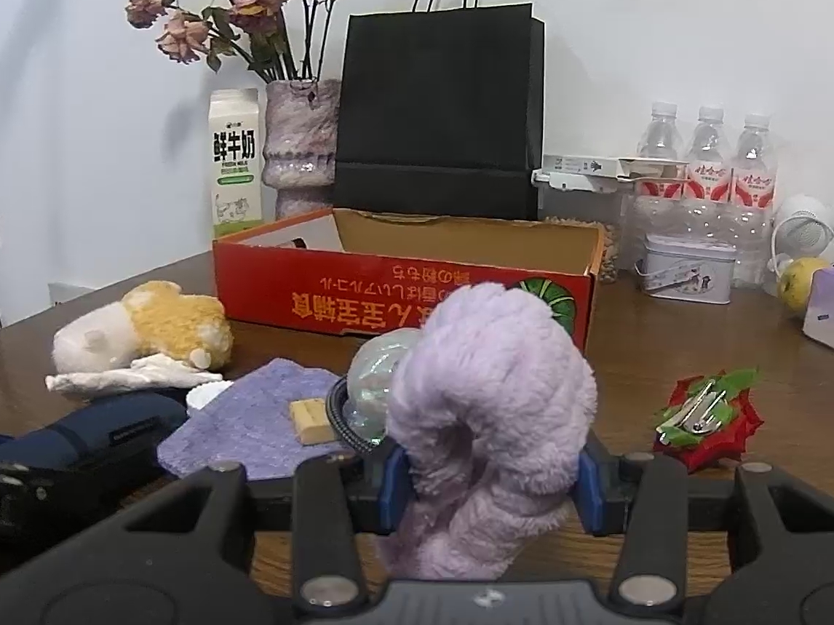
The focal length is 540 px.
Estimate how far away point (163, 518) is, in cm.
7.0
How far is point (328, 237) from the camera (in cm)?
62.0
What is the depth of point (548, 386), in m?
0.111
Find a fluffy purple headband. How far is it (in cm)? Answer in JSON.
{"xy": [490, 406], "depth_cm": 10.8}
